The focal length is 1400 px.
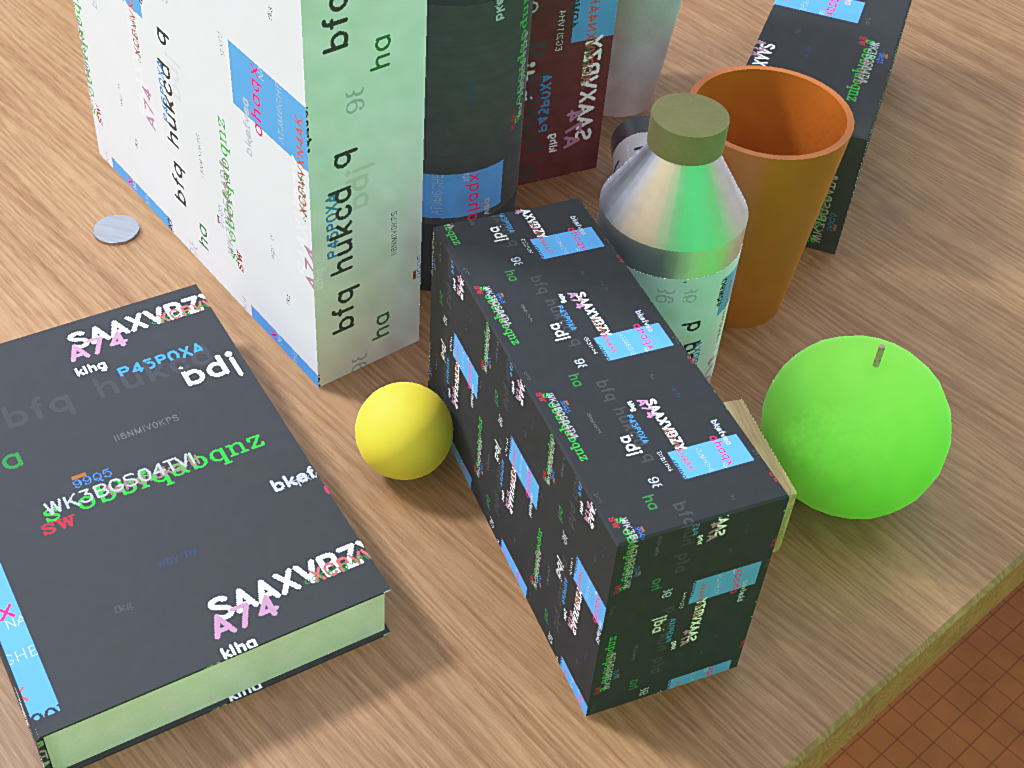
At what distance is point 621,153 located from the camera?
2.316ft

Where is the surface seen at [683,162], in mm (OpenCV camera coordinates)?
(65, -84, 527)

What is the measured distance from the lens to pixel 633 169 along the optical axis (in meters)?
0.55

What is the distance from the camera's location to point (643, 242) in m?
0.54

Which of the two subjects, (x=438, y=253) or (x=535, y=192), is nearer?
(x=438, y=253)

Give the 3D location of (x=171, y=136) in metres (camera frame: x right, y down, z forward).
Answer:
(-0.153, -0.111, 0.628)

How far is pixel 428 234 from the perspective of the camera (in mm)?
637

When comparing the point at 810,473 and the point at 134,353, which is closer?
the point at 810,473

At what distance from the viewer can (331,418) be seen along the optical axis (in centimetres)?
59.7

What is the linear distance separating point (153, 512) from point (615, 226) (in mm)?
207

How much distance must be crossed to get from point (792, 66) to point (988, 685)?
92.8 cm

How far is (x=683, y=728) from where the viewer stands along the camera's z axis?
0.50 metres

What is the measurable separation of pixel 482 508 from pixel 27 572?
0.17 m

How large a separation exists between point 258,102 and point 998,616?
118.0 centimetres

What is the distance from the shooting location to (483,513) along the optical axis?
0.56 metres

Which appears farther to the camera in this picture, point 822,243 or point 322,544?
point 822,243

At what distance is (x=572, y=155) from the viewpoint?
725 millimetres
